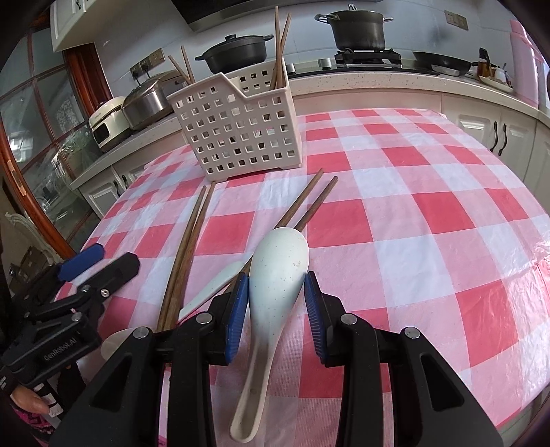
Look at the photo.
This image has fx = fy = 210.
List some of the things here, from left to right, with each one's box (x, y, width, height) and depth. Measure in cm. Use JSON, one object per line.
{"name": "brown wooden chopstick", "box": [156, 186, 50, 146], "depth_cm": 19.5}
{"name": "brown wooden chopstick", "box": [163, 182, 53, 148], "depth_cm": 15.3}
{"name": "white plastic basket", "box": [168, 61, 134, 120], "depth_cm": 23.3}
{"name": "black cooking pot", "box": [195, 34, 79, 40], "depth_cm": 51.1}
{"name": "brown wooden chopstick", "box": [224, 168, 99, 125], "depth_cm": 20.0}
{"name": "black gas stove", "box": [286, 49, 153, 30], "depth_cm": 49.2}
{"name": "brown wooden chopstick", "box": [294, 176, 44, 56], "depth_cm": 19.1}

